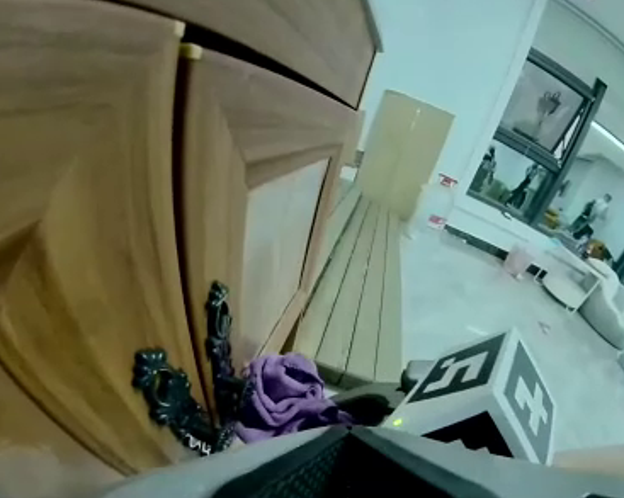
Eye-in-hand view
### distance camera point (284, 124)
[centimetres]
13.1

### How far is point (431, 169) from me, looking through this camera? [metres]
2.106

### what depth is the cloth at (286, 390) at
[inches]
7.9

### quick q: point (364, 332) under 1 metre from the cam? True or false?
true

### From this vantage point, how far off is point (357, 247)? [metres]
1.333

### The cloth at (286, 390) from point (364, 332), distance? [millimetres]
646

